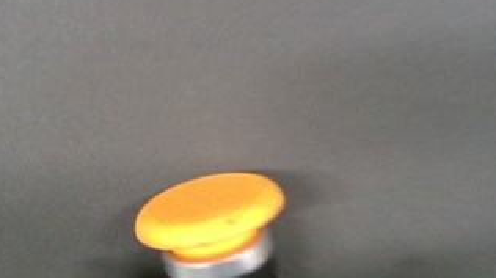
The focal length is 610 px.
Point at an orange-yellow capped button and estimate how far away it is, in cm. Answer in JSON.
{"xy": [217, 217], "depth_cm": 15.3}
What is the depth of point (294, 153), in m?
0.173
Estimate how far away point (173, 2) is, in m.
0.168
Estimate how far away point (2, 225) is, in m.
0.181
